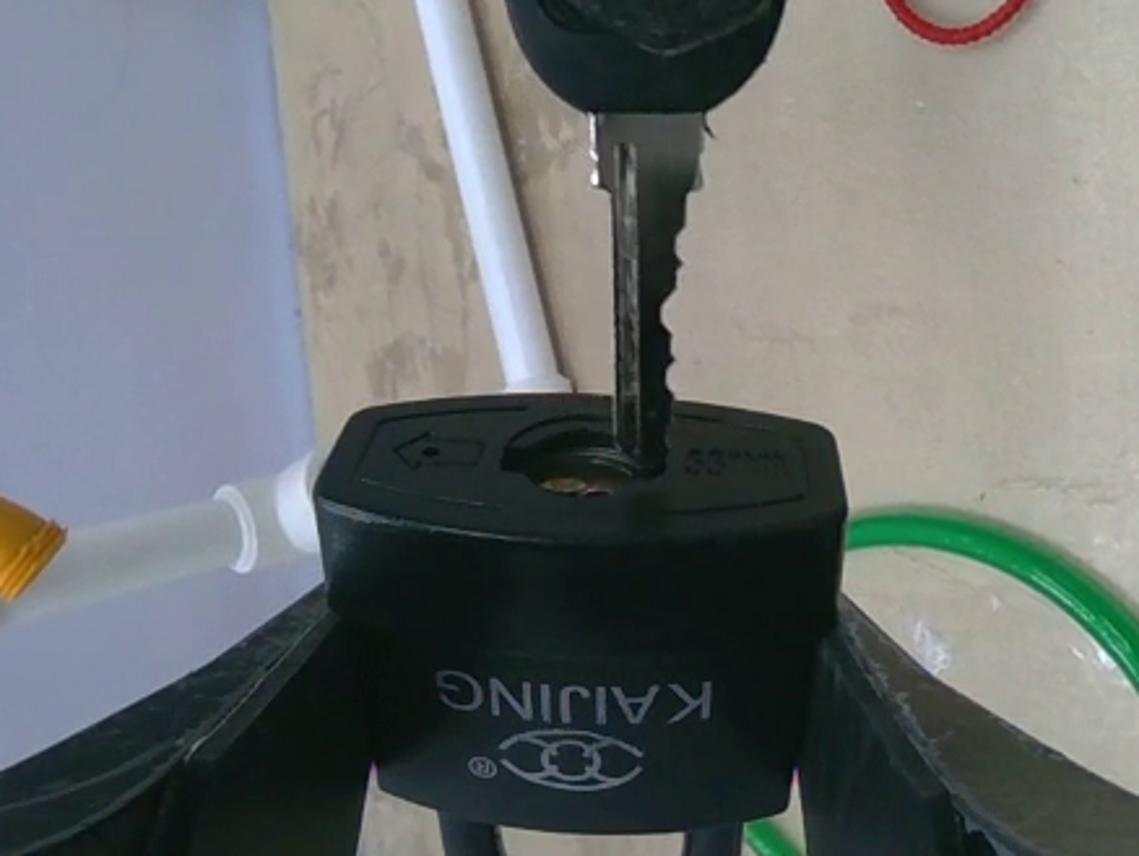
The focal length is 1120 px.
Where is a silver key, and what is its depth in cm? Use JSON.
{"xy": [648, 144], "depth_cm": 10.6}
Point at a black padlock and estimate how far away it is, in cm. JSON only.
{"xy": [586, 610], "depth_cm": 11.2}
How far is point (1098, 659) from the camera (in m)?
0.36
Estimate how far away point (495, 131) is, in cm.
53.4
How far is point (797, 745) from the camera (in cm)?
12.5
